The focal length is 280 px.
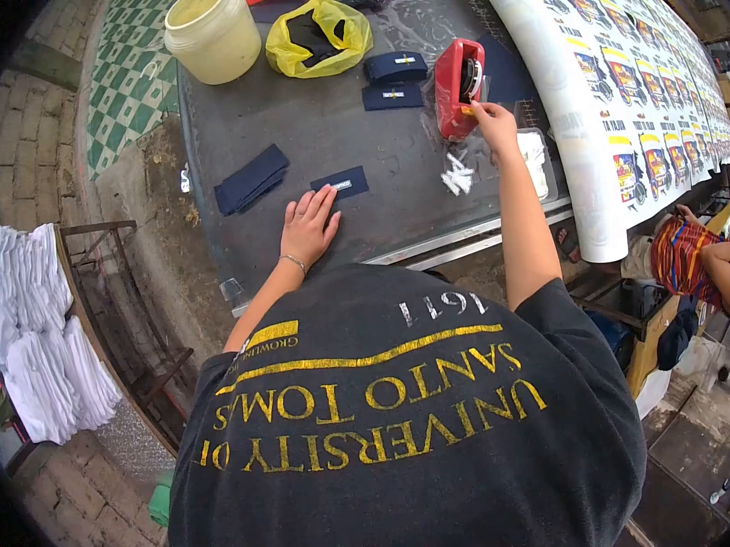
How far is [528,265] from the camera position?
320 mm

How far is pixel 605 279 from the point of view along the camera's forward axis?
1368mm

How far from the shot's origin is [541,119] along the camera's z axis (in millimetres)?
505

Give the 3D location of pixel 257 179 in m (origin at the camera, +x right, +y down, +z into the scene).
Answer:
(-0.208, -0.179, 0.490)

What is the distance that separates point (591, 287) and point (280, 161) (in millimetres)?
1800

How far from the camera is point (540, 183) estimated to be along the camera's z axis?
0.517 metres

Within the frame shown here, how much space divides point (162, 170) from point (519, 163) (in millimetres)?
1588

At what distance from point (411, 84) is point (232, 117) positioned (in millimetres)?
375

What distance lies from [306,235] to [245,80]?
1.227 ft

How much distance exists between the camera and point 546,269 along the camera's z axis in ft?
1.010

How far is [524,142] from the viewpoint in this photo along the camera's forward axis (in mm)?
486

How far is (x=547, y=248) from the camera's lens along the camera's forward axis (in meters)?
0.313

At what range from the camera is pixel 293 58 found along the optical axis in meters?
0.378

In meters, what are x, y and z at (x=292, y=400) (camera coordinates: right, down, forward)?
(-0.054, 0.093, 0.185)

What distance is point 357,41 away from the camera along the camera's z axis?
37.5 cm

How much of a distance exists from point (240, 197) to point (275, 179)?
7.9 centimetres

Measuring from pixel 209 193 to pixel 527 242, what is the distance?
0.571 metres

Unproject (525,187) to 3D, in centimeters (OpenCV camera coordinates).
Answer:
(22.2, -12.0, 33.2)
